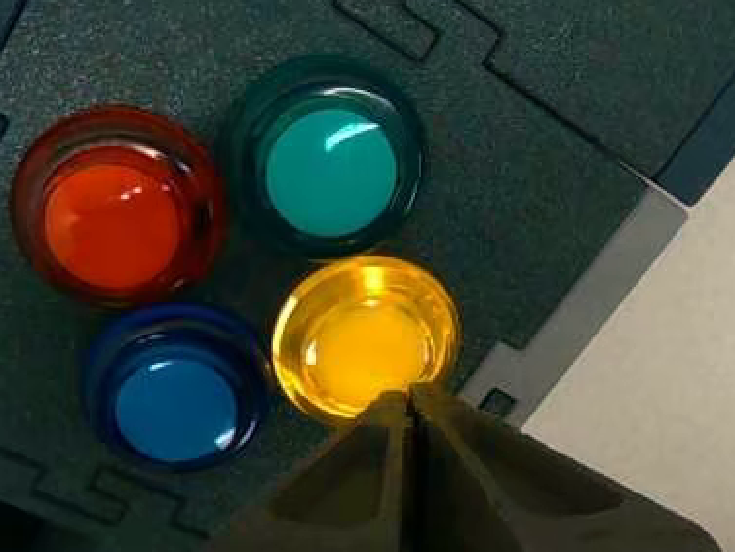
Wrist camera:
What depth does the camera see the red button at (117, 205) at in inches? Use a full sentence.
Answer: Measured from the camera, the red button at (117, 205) is 4.9 inches away.
what depth is the spot at pixel (88, 498) at
Measure in inches. Use a full sentence.
Answer: The spot at pixel (88, 498) appears at a camera distance of 6.1 inches.
I'm trying to figure out if the yellow button at (363, 336) or the spot at pixel (656, 309) is closer to the camera. Which? Use a full sentence.
Answer: Between the yellow button at (363, 336) and the spot at pixel (656, 309), the one that comes first in depth is the yellow button at (363, 336).
Which of the spot at pixel (447, 43) and the spot at pixel (620, 426) is at the front, depth-wise? Use a full sentence.
Answer: Between the spot at pixel (447, 43) and the spot at pixel (620, 426), the lens is nearest to the spot at pixel (447, 43).
Would the spot at pixel (182, 43) be farther from the viewpoint than the spot at pixel (599, 420)?
Answer: No.
Estimate the distance from the camera to the spot at pixel (45, 500). Measure in inches. Use a full sentence.
Answer: Seen from the camera, the spot at pixel (45, 500) lies at a depth of 6.0 inches.
How far would I have to move to get from the yellow button at (363, 336) to the spot at pixel (447, 43) in a straight line in inches? Use a full sentence.
Answer: From the yellow button at (363, 336) to the spot at pixel (447, 43) it is 1.9 inches.
